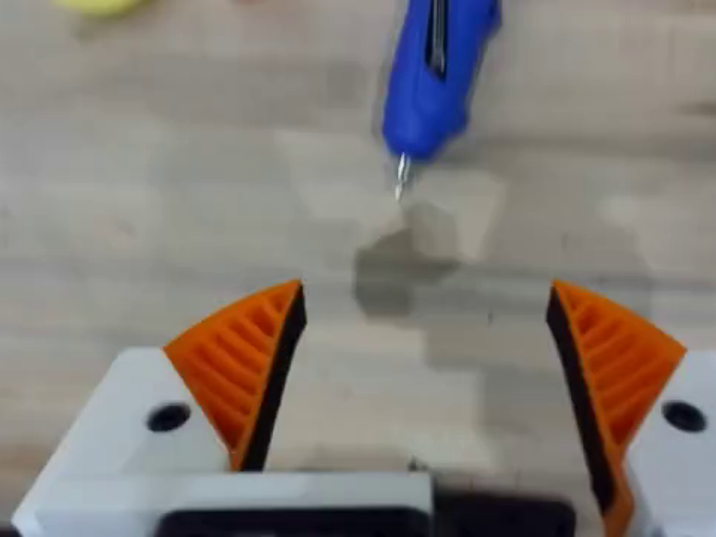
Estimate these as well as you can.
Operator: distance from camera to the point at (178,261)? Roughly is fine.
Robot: 15 in or so.
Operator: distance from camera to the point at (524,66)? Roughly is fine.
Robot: 13 in or so.
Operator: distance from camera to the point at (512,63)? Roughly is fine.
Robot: 13 in or so.
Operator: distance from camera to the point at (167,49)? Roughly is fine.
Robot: 14 in or so.
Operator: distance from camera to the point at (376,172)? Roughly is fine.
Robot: 14 in or so.
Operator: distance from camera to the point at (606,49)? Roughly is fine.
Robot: 13 in or so.
